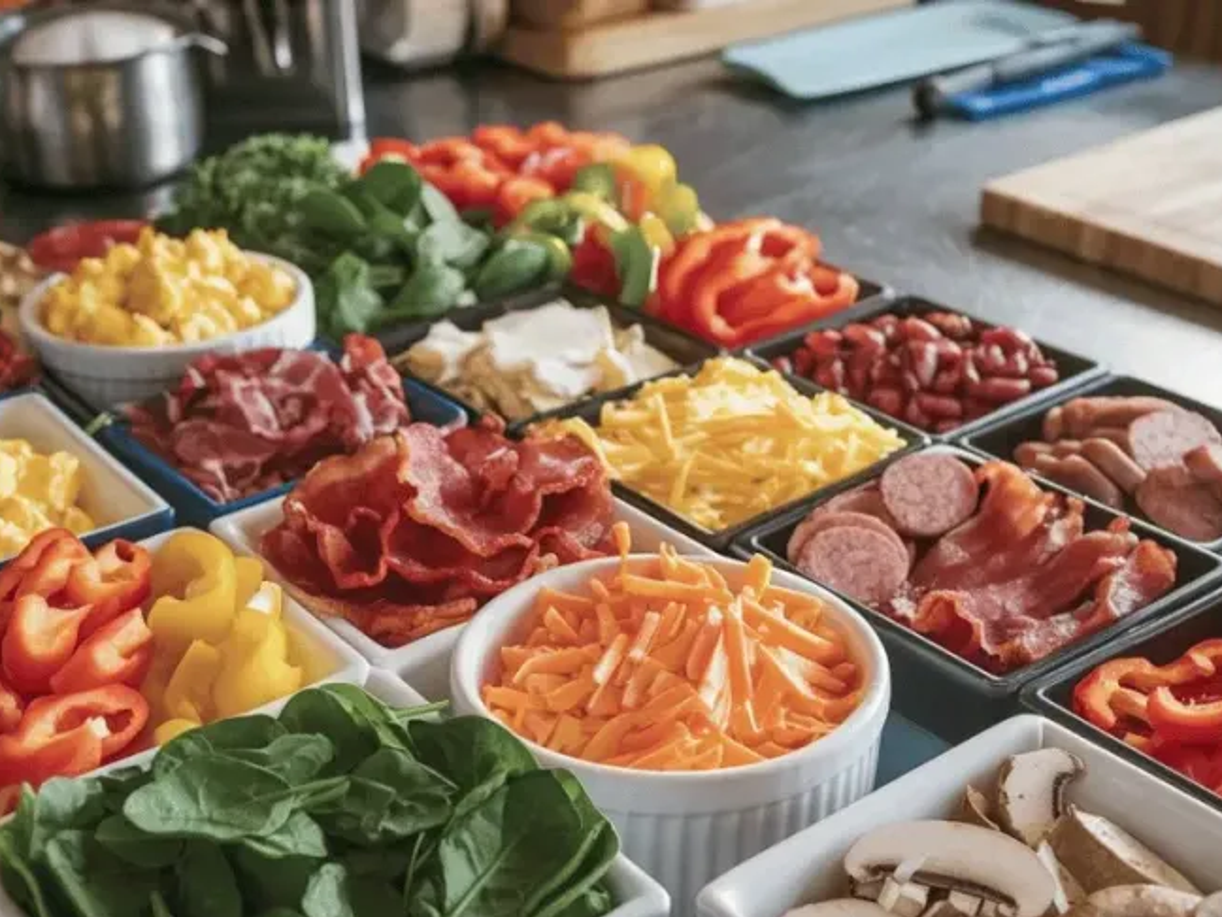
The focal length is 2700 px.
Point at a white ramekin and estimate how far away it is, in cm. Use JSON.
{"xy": [698, 800], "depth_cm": 79.1}
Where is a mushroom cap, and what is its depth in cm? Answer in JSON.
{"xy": [957, 863], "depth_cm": 76.3}
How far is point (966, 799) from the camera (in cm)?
79.6
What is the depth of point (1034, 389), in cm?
107.5
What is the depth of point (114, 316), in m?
1.084
